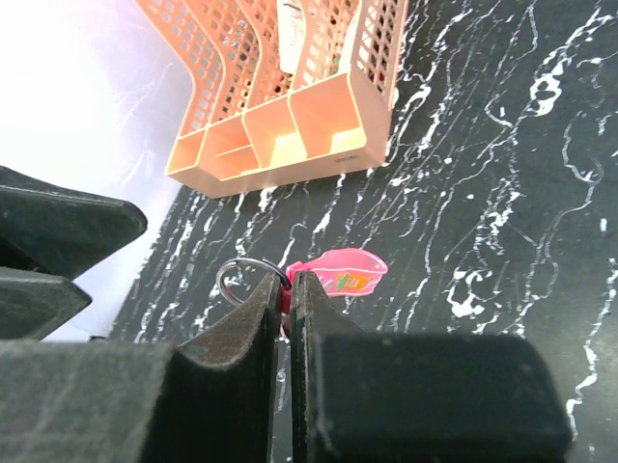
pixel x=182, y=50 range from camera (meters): 0.593
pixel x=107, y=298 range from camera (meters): 0.717
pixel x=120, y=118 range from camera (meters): 0.651
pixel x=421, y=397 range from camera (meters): 0.031
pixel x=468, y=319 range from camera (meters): 0.307
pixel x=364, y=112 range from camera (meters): 0.396
